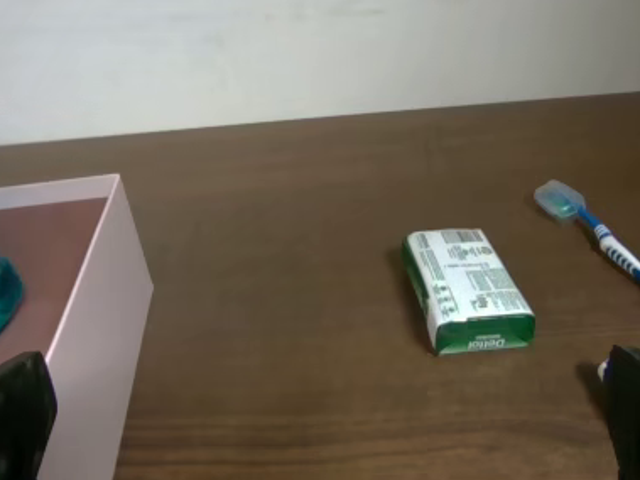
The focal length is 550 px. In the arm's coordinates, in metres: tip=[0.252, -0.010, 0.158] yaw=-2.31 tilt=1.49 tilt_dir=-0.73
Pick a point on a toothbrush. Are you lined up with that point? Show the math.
Toothbrush: pixel (561, 200)
Where the gripper would land if it went straight down: below the image
Error right in the image ≈ 0.174 m
Error up in the image ≈ 0.296 m
Image right, in the arm's axes = (cos(yaw), sin(yaw)) = (cos(-2.31), sin(-2.31)) = (-0.674, -0.739)
Image up, in the arm's axes = (-sin(yaw), cos(yaw)) = (0.739, -0.674)
Move = error right × image right + error up × image up = 0.174 × (-0.674, -0.739) + 0.296 × (0.739, -0.674) = (0.101, -0.328) m
Target = tip + move = (0.252, -0.010) + (0.101, -0.328) = (0.353, -0.338) m
Length of the move = √(0.101² + (-0.328)²) = 0.343 m
Lined up (within 0.02 m)? 0.343 ≥ 0.02, so no
